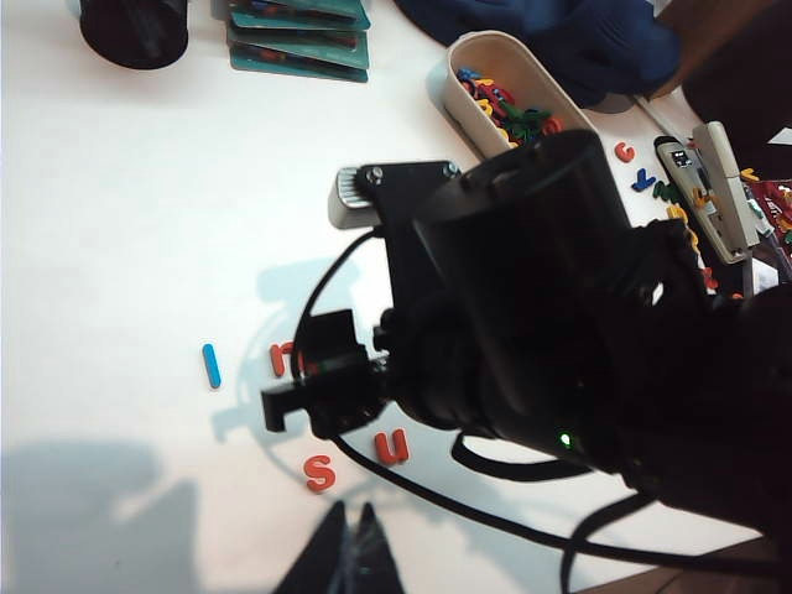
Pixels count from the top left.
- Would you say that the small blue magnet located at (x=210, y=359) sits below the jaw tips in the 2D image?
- No.
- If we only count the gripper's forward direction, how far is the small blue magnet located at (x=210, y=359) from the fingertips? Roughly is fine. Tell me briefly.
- It's 10 in.
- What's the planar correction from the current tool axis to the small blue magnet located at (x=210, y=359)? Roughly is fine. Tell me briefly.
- Move the gripper 5 in left and 6 in down.
